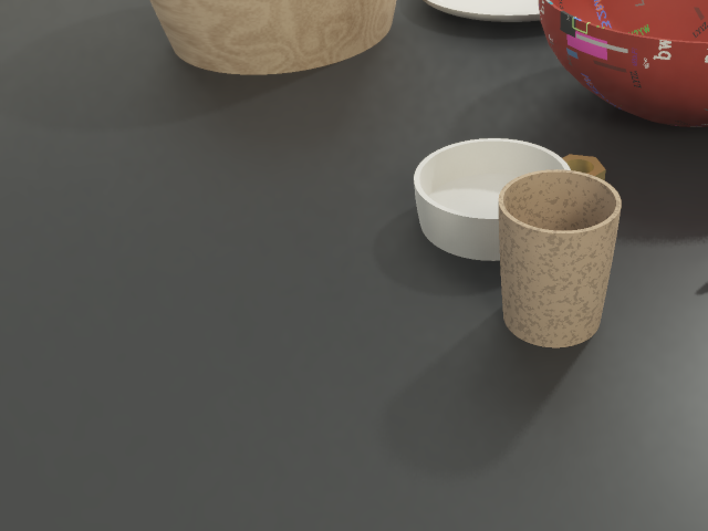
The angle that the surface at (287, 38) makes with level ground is 77°.
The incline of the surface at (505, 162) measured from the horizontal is 85°.
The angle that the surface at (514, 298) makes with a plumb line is 4°.
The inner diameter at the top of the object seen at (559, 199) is 1.4 inches.
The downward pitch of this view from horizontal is 36°.
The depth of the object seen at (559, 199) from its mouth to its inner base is 1.7 inches.
